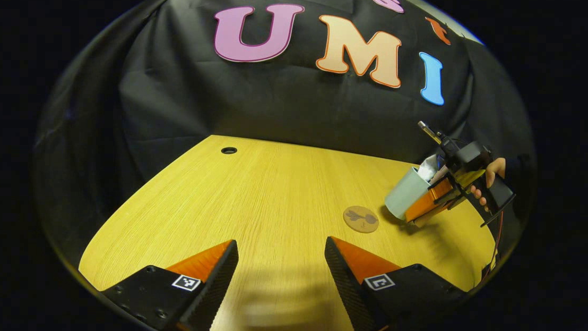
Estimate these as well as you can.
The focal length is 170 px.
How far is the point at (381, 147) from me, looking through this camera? It's 65.5 cm away.
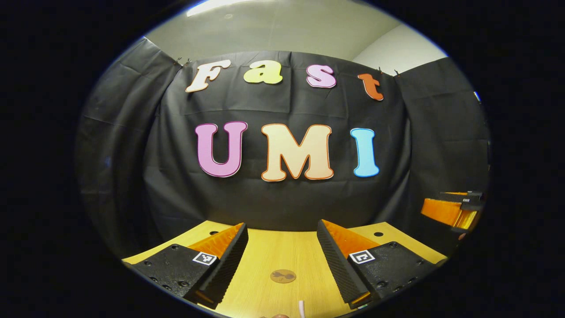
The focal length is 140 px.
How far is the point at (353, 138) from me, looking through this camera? It's 66.5 cm away.
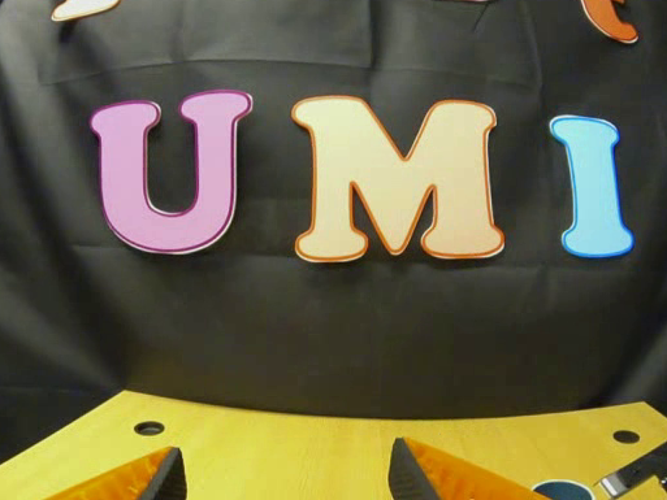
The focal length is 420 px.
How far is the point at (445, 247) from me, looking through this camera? It's 66.9 cm away.
